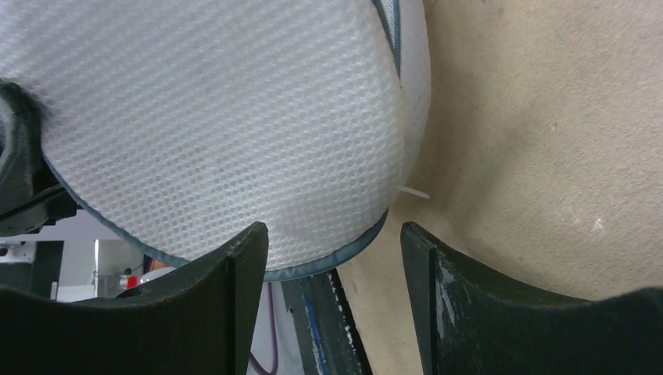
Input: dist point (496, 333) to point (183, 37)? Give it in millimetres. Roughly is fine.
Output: 124mm
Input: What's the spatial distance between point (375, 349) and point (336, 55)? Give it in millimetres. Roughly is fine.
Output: 183mm
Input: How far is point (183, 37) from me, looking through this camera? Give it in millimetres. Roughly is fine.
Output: 114mm
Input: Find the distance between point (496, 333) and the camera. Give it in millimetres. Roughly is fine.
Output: 62mm
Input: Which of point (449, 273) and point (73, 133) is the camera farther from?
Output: point (73, 133)
